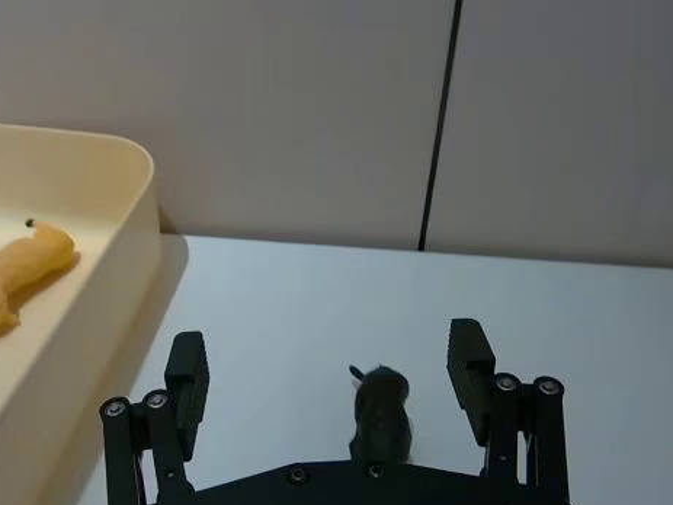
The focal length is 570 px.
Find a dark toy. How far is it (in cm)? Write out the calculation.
Position in the image: (381, 412)
Endpoints: (355, 418), (409, 418)
Size in the image = 409 - 355 = 54 px
Actual size ~ 2.4 cm
Depth = focal length * actual size / size in the image = 570 * 2.4 / 54 = 25.3 cm
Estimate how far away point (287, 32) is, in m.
0.340
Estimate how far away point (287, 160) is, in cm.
39.4
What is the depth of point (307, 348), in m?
0.342
